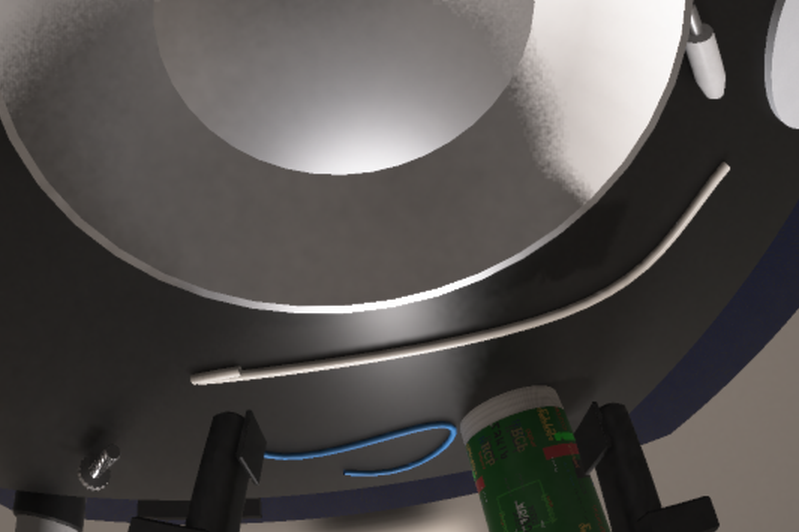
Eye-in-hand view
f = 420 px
Measured along the approach axis, the fingertips are short of the bolt at <98, 468> by 0.018 metres.
Moving straight along its axis, the tool tip reaches the level of the plate at <330, 102> after 0.035 metres.
The plug at <705, 57> appears at a camera distance of 0.085 metres.
Measured left/right from the fingertips, the bolt at <98, 468> sits 0.196 metres left.
